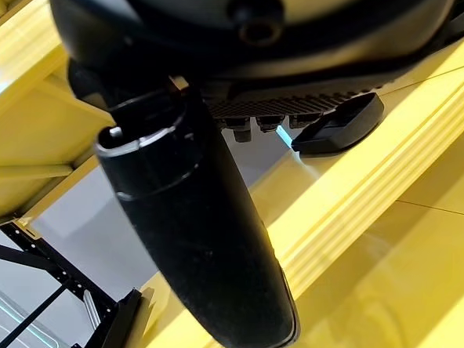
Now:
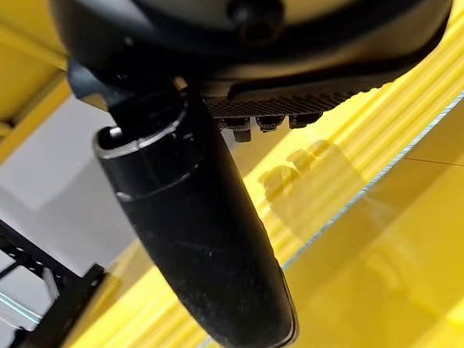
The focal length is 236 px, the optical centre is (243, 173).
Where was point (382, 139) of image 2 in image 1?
[368, 210]
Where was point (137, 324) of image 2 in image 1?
hidden
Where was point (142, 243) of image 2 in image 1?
on the gripper
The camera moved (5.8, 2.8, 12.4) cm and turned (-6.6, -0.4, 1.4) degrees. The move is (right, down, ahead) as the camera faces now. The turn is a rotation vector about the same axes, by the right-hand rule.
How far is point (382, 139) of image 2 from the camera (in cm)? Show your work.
Same point in image 1: (368, 210)
Lens distortion: small
With the camera's turn undone = (368, 210) rotated by (6.6, 0.4, -1.4) degrees = (369, 180)
Parallax in y = 180 - 139 = 41 px
Pixels from centre = 180 - 173 = 7 px
Depth = (focal length * move down - pixels from centre * move ahead) / parallax = (236 * 2.8 - 7 * 12.4) / 41 = (660.8 - 86.8) / 41 = 574 / 41 = 14.0 cm
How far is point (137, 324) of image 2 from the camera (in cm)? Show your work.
Same point in image 1: hidden, so can't triangulate
Depth ~ 16.3 cm
